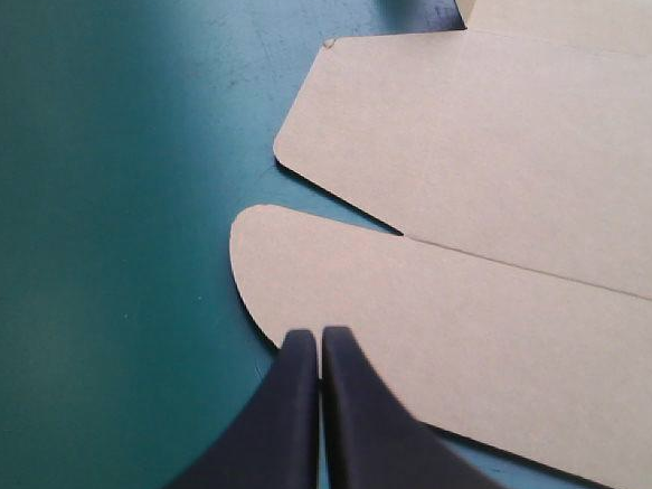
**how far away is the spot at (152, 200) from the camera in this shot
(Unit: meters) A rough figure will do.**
The spot at (152, 200) sits about 0.33 m away.

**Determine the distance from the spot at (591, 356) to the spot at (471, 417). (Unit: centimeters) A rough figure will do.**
My estimate is 7 cm.

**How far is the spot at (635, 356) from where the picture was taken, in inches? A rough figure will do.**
Depth: 11 in.

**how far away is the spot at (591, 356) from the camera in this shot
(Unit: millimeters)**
About 276 mm from the camera.

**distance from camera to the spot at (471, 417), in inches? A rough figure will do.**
10 in.

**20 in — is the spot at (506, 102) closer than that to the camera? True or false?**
true

